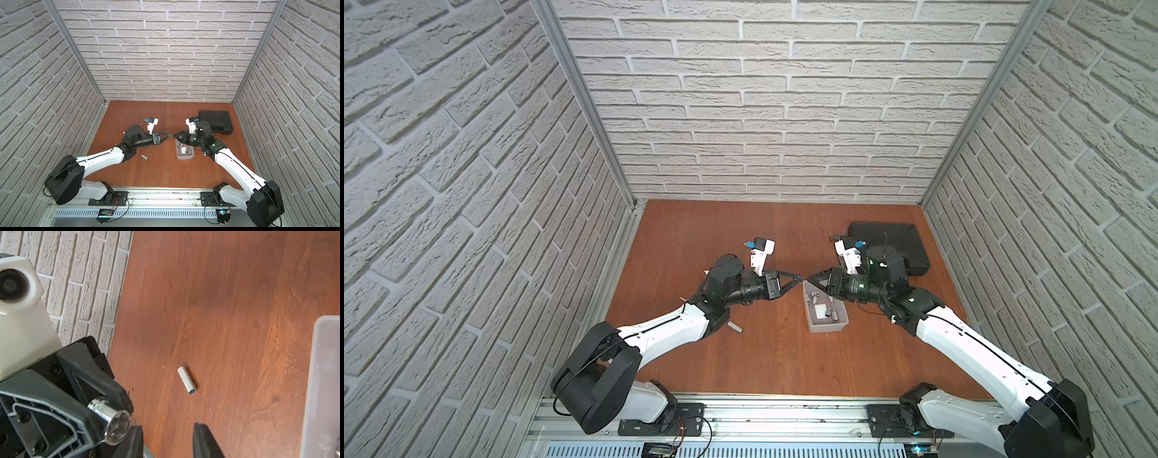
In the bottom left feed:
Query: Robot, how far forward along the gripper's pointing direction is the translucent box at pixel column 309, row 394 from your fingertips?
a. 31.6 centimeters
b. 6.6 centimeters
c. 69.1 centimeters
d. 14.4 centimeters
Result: b
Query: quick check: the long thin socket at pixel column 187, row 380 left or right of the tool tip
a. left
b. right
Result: b
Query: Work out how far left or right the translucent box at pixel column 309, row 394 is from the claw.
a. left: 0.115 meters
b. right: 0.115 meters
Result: b
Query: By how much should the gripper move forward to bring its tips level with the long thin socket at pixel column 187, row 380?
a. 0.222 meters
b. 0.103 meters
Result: a
